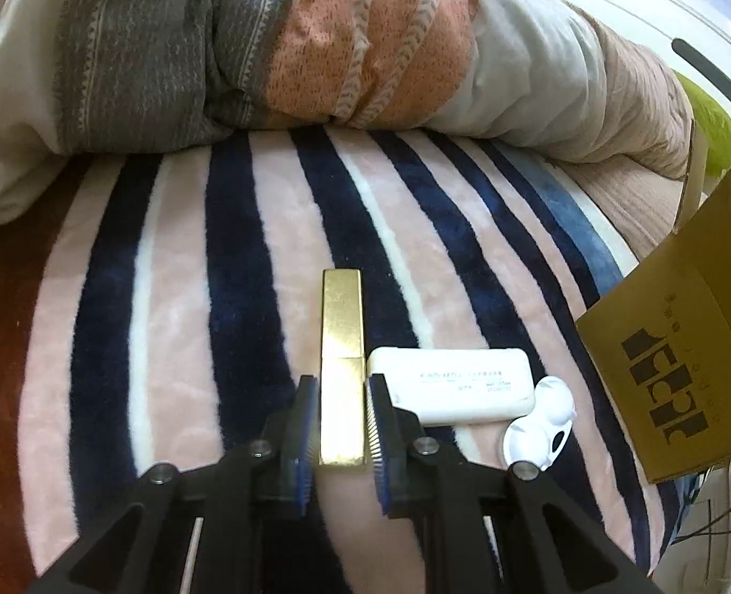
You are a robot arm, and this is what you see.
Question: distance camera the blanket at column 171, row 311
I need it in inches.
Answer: Roughly 5.3in

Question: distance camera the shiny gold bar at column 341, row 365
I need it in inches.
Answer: Roughly 5.3in

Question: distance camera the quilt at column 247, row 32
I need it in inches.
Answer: Roughly 5.7in

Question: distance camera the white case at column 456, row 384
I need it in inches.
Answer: Roughly 5.6in

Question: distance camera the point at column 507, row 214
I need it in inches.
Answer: Roughly 10.0in

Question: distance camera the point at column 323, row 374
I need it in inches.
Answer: Roughly 5.1in

